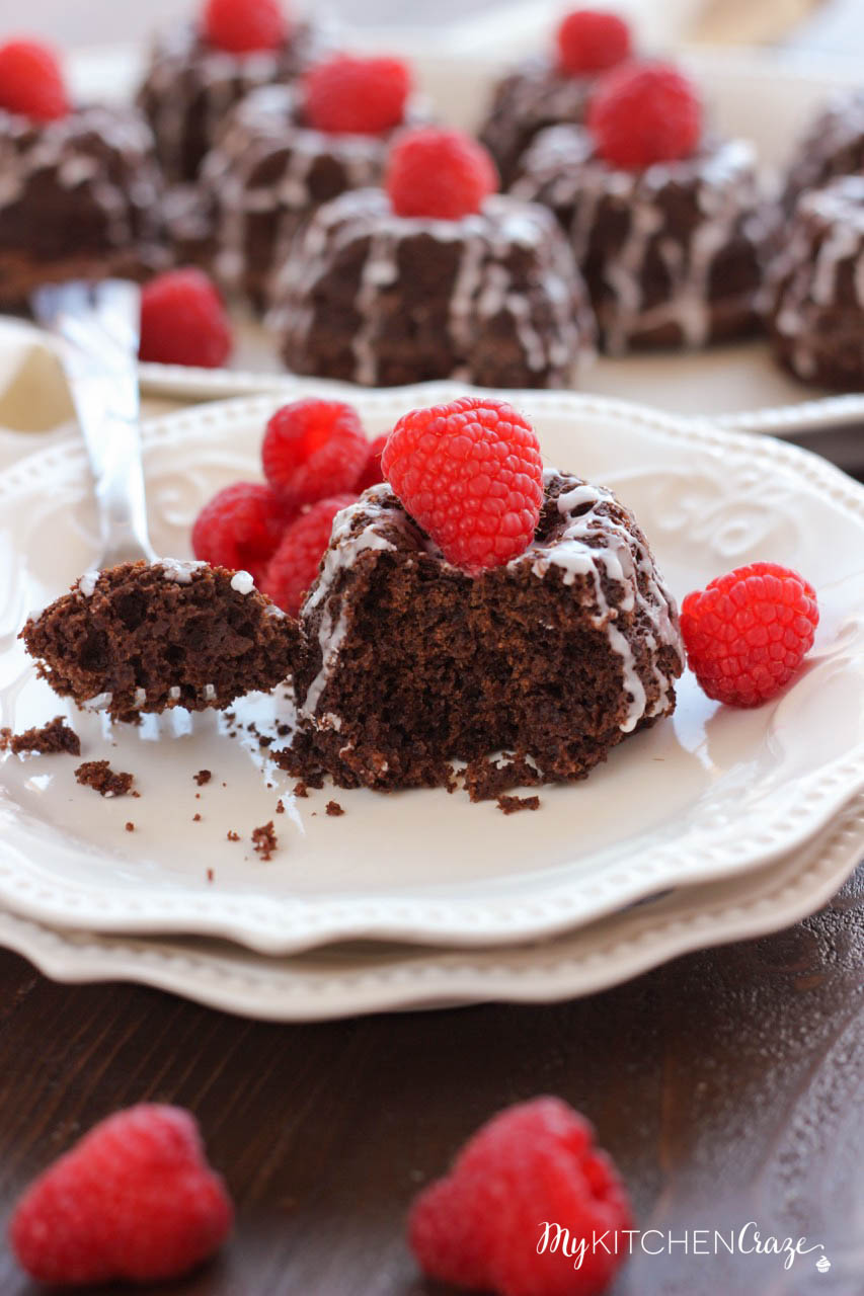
Between the chocolate mini bundt cake at (x=480, y=648) and the silver fork, the one more in the foreground is the chocolate mini bundt cake.
Between the red raspberry at (x=124, y=1204) and the spot at pixel (x=561, y=662), the one more in the foreground is the red raspberry at (x=124, y=1204).
Between the spot at pixel (x=236, y=914) and the spot at pixel (x=724, y=700), the one more in the foreground is the spot at pixel (x=236, y=914).
In this image, the depth of the spot at pixel (x=773, y=818) is roughly 29 centimeters.
The actual distance between the chocolate mini bundt cake at (x=480, y=648) and the spot at pixel (x=236, y=914) is close to 6 centimeters.
The distance of the spot at pixel (x=724, y=700) from the silver fork at (x=104, y=403) is about 13 centimeters.
